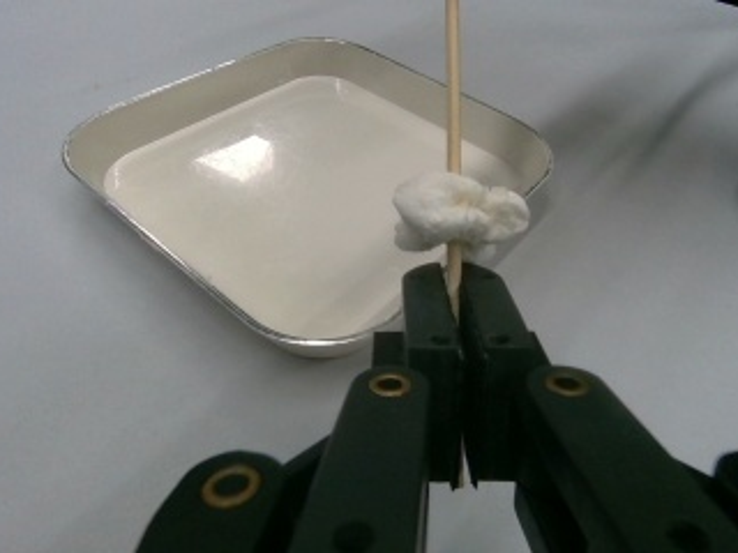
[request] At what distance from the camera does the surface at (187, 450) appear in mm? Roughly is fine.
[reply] It's 135 millimeters away.
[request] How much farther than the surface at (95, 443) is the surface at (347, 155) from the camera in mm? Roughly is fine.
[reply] The gap is 87 millimeters.
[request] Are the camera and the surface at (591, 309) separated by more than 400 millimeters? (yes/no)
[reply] no
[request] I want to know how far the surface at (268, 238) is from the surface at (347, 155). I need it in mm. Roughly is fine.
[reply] ~60 millimeters
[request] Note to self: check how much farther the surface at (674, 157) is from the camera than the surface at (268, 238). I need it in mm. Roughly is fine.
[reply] Close to 56 millimeters.
